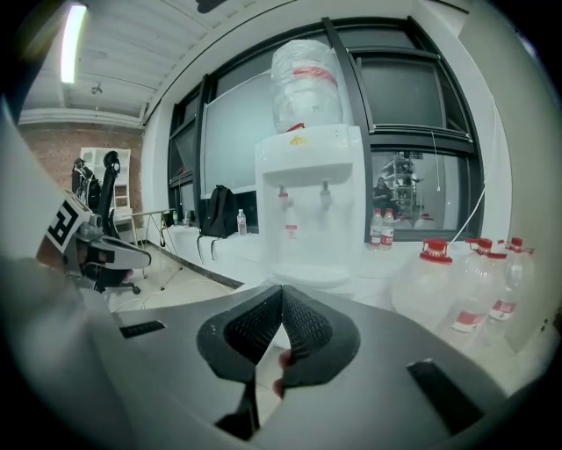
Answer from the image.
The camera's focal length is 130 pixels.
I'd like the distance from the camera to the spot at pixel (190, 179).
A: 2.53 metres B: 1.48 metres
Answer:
B: 1.48 metres
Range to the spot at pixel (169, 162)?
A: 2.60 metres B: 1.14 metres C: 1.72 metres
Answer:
C: 1.72 metres
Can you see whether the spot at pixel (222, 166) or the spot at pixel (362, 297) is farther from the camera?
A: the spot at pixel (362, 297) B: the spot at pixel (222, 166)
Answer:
B: the spot at pixel (222, 166)
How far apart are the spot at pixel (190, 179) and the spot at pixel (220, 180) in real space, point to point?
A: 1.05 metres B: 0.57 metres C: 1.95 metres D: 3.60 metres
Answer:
B: 0.57 metres
